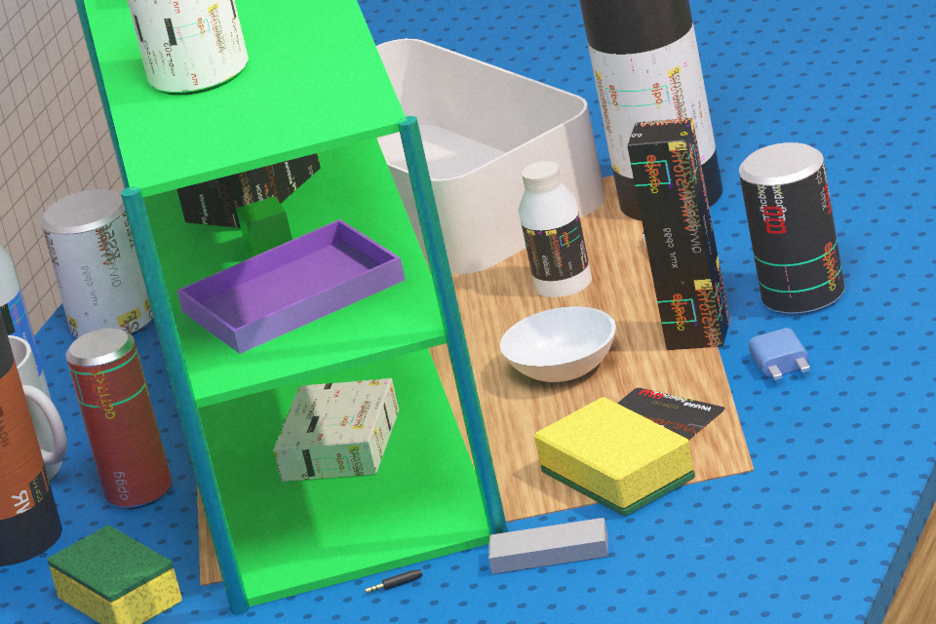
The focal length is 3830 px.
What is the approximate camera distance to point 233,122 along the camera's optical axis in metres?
2.673

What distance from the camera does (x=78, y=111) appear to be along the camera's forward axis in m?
3.654

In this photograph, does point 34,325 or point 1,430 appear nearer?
point 1,430

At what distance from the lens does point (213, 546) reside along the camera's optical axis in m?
2.851

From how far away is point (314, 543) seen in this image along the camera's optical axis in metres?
2.813

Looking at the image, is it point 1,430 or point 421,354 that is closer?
point 1,430

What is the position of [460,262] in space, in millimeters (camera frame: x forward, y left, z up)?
(3156, 6, 41)

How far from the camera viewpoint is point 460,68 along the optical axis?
10.959ft

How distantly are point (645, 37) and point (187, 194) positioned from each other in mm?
419

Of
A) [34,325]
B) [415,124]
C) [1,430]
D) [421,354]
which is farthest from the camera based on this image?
[34,325]

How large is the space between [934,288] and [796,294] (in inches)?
4.31

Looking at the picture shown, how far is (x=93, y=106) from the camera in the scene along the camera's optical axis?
3.681 m

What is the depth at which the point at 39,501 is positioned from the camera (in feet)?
9.455

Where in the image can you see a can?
(792, 228)

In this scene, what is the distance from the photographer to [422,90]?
3404 mm

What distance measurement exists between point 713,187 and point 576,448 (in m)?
0.443

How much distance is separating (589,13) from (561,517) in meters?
0.502

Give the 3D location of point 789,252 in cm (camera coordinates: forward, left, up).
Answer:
(296.1, -24.9, 4.6)

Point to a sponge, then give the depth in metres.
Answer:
(614, 455), 2.787 metres
